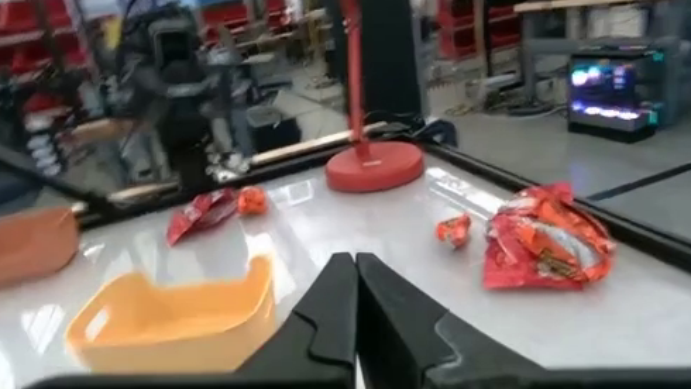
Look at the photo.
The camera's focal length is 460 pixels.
<question>Suppose another picture is butted against this photo's right edge. Is the orange tray at pixel (216,316) nearer that shared border than the opposite edge? Answer in JSON.</question>
<answer>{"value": "no"}</answer>
<question>Were the red candy wrapper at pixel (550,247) exchanged with an item placed at the very middle of the picture, in which direction, right or left, would the red candy wrapper be carried? Answer in JSON.</question>
<answer>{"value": "left"}</answer>
